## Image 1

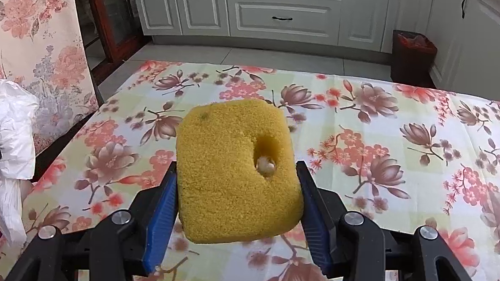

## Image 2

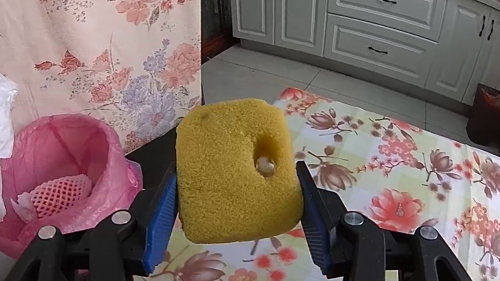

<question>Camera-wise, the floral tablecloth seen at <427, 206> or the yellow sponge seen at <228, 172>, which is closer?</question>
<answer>the yellow sponge</answer>
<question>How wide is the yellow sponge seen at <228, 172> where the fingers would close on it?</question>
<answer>50 millimetres</answer>
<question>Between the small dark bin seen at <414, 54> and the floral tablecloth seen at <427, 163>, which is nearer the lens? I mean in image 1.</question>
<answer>the floral tablecloth</answer>
